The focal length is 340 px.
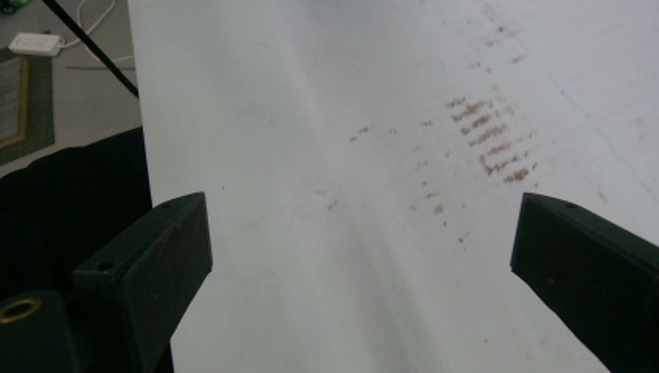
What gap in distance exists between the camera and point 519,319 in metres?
0.182

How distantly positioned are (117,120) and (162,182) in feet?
4.055

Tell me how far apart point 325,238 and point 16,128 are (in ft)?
5.448

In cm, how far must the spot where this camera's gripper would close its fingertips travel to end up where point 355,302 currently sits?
10.6

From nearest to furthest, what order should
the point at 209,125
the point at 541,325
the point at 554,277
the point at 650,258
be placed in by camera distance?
the point at 650,258, the point at 554,277, the point at 541,325, the point at 209,125

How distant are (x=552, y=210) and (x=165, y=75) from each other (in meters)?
0.310

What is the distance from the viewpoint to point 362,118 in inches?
9.75

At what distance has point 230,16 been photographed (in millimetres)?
314

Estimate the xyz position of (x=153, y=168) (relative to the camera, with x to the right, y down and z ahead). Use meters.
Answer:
(-0.135, -0.013, 0.259)

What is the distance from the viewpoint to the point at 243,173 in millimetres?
245

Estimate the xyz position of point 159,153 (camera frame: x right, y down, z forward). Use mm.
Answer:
(-133, -26, 264)

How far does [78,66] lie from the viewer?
1.417 meters

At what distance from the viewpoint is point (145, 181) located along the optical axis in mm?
362

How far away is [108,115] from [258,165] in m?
1.325

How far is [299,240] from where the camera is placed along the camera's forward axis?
219 millimetres

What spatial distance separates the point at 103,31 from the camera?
1515 millimetres

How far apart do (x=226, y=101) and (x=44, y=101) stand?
1.539 metres

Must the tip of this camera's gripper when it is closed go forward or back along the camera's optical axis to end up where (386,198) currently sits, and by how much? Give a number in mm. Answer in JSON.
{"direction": "forward", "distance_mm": 109}

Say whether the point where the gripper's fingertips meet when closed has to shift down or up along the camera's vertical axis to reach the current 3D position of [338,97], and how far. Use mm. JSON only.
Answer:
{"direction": "up", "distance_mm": 74}

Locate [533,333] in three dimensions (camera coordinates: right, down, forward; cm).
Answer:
(10.9, 7.9, 17.9)

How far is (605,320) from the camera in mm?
69

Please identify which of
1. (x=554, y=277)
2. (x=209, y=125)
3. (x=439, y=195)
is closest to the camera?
(x=554, y=277)

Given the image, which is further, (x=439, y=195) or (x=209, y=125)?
(x=209, y=125)

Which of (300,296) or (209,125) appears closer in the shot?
(300,296)

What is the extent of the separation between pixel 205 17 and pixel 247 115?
0.423ft

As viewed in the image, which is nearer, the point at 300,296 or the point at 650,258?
the point at 650,258

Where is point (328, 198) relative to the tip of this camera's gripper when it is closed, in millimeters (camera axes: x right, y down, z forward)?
(-9, 2, 115)
